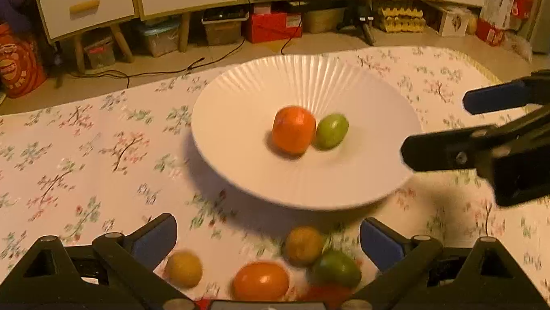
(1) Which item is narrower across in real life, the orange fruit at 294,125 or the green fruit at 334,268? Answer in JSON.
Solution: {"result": "green fruit"}
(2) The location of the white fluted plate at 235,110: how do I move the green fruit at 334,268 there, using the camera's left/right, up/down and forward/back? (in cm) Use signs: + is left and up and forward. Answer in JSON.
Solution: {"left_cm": 7.5, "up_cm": 11.5, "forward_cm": 11.0}
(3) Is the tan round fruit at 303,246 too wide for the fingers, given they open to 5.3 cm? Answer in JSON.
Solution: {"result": false}
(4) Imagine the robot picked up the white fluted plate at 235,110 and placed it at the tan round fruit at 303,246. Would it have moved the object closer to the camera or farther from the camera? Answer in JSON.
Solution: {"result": "closer"}
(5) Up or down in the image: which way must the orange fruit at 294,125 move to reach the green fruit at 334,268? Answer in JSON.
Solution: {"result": "down"}
